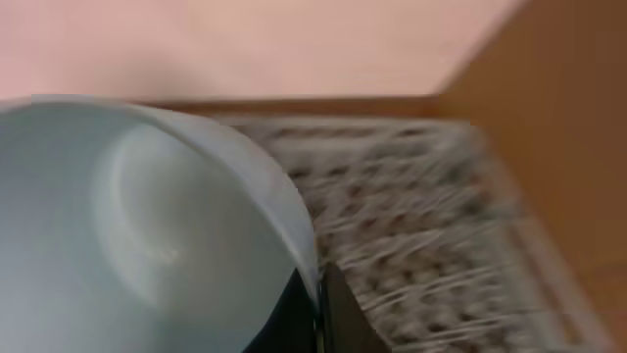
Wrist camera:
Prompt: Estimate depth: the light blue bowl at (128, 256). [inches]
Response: 5.2 inches

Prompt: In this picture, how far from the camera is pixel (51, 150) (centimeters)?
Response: 10.4 centimeters

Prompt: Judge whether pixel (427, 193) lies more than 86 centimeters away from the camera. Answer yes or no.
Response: no

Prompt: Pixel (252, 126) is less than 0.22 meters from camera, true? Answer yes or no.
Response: no

